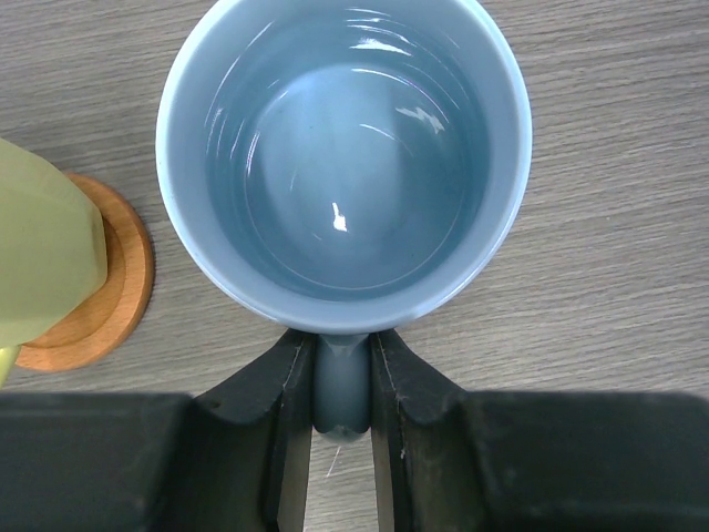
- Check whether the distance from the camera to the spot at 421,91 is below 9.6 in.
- Yes
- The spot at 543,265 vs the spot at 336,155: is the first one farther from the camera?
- Yes
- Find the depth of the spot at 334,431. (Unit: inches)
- Looks like 4.6 in.
